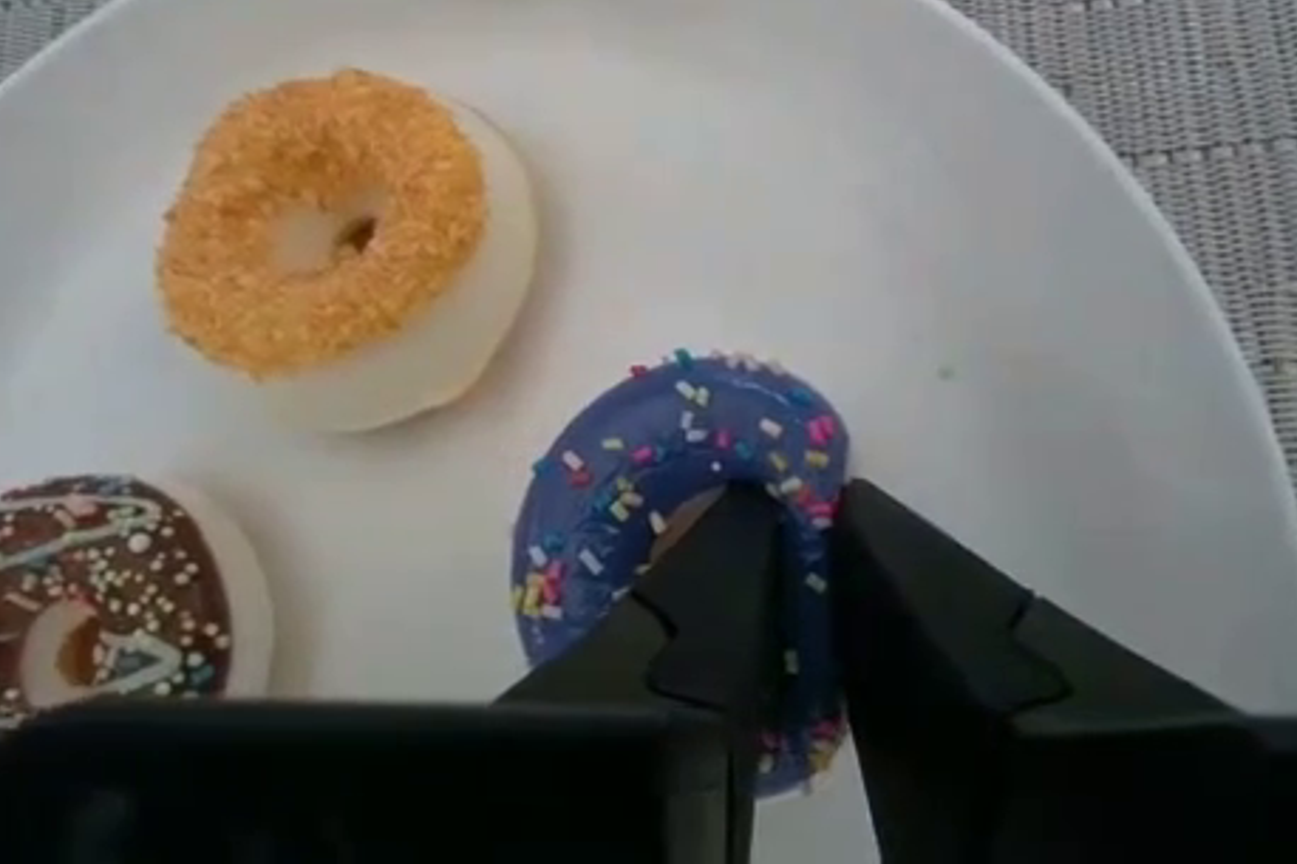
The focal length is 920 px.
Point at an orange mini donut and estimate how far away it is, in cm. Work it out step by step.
Position in the image: (349, 225)
Endpoints: (190, 169), (507, 328)
Size in pixels = sqrt((507 - 190)^2 + (328 - 169)^2) = 355 px
Real size ≈ 4.8 cm
Depth = focal length * real size / size in pixels = 920 * 4.8 / 355 = 12.4 cm
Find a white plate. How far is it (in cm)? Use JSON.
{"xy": [839, 202], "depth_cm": 13.2}
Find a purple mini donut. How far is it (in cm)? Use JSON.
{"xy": [709, 423], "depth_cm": 10.4}
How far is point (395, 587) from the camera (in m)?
0.129
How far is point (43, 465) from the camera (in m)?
0.135
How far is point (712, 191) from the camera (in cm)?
13.7
